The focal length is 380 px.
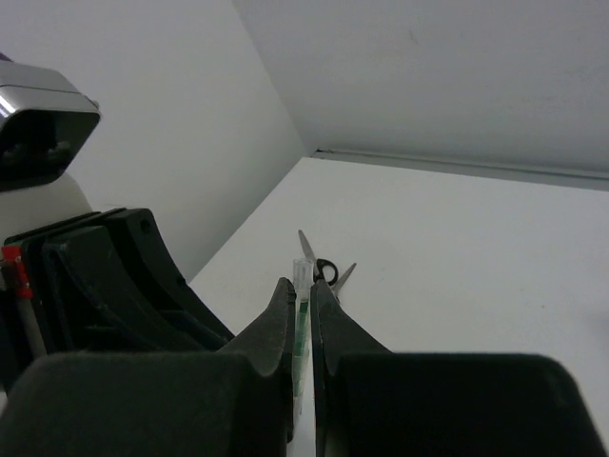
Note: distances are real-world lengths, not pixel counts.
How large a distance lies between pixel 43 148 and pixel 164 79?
2.070 feet

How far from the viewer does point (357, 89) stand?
2.380 ft

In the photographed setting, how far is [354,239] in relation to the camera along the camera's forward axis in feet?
2.031

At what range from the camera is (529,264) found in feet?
1.520

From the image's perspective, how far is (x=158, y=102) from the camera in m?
0.691

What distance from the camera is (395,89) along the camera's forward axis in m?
0.671

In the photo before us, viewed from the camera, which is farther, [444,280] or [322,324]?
[444,280]

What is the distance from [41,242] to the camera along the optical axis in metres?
0.133

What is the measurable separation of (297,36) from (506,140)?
1.416 feet

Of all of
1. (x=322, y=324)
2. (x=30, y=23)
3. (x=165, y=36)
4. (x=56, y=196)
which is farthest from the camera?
(x=165, y=36)

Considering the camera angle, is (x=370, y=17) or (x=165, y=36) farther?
(x=165, y=36)

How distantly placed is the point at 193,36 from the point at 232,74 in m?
0.106

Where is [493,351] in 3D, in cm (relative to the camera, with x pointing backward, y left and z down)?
(-41.2, -20.4, 13.4)

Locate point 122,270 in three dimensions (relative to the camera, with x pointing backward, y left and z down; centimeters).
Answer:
(-15.2, 7.6, 1.6)

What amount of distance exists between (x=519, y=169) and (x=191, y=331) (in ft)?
1.980

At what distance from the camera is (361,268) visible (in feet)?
1.878

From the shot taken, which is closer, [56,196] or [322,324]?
[322,324]

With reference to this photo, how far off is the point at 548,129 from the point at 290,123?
565 millimetres

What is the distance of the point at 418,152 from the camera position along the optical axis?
0.743 meters

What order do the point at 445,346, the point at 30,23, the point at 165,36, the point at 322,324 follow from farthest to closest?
the point at 165,36 → the point at 30,23 → the point at 445,346 → the point at 322,324

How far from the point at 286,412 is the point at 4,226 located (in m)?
0.138

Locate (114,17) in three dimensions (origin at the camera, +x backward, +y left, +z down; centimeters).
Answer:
(-61.3, 32.2, -35.3)

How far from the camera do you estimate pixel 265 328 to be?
0.309 feet
